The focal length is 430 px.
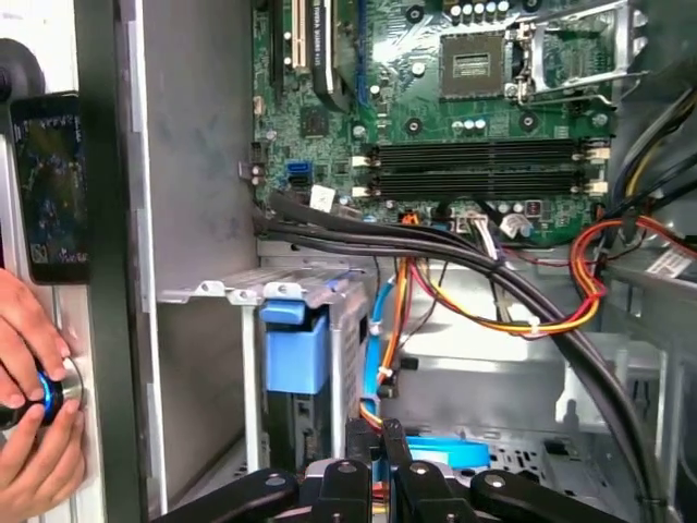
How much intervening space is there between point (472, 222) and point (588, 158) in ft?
0.268

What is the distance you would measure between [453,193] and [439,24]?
11.6 cm

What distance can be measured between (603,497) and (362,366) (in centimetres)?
16.9

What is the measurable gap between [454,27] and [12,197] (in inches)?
16.23

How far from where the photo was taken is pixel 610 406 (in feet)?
0.643

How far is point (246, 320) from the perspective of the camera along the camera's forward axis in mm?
191

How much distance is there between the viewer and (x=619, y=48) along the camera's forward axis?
0.817ft

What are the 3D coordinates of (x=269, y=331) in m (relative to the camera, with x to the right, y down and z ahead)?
(-0.034, 0.028, 0.185)

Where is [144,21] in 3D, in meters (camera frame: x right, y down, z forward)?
(-0.085, -0.101, 0.176)

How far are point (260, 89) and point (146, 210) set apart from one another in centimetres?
17.8

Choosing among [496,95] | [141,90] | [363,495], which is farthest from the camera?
[496,95]

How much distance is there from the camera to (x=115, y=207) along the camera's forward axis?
17.9cm

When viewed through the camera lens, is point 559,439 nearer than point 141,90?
No

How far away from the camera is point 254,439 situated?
19.5 cm

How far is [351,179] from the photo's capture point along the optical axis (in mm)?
313

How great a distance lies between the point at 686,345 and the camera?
7.30 inches

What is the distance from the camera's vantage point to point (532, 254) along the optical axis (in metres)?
0.295

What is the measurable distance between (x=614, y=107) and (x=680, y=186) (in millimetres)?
66

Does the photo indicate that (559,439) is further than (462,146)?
Yes

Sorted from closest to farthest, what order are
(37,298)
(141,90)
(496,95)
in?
(141,90)
(496,95)
(37,298)

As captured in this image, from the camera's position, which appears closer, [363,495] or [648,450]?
[363,495]

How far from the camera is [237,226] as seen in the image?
1.033 ft

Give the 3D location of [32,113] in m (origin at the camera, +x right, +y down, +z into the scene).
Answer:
(-0.281, -0.135, 0.377)
